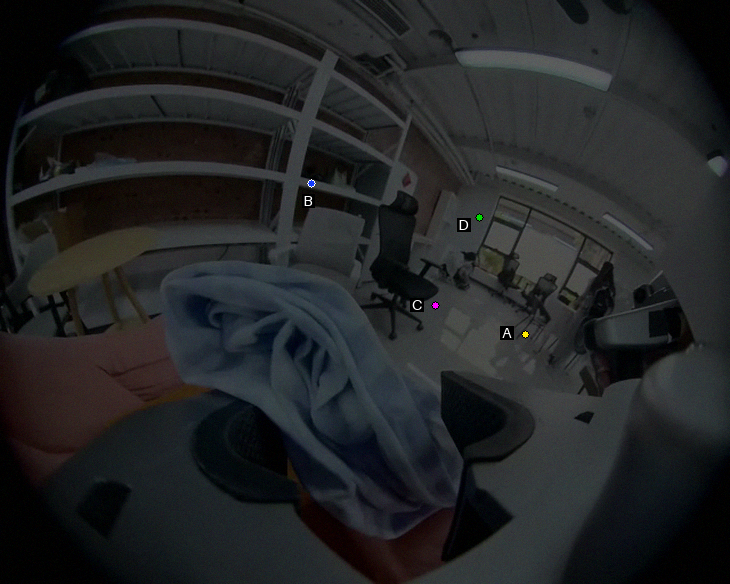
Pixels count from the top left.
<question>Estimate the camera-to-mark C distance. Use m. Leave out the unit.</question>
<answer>2.4</answer>
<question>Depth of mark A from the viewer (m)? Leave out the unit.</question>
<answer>2.4</answer>
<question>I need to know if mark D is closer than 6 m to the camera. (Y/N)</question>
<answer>Y.</answer>
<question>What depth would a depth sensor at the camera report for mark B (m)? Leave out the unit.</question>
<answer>1.1</answer>
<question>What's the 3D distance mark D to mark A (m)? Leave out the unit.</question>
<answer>3.3</answer>
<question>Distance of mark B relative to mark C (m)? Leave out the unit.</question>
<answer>2.1</answer>
